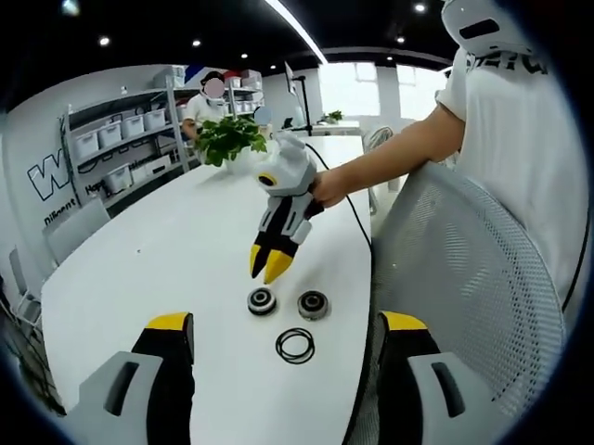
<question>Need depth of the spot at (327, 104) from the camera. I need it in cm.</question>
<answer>466.2 cm</answer>
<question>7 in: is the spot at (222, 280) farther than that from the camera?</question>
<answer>yes</answer>
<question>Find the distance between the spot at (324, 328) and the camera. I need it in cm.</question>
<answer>23.5 cm</answer>
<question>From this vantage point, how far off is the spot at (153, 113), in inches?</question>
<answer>62.9 in</answer>
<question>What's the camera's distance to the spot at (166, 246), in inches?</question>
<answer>17.9 in</answer>
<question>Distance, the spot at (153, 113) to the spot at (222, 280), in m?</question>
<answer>2.457 m</answer>
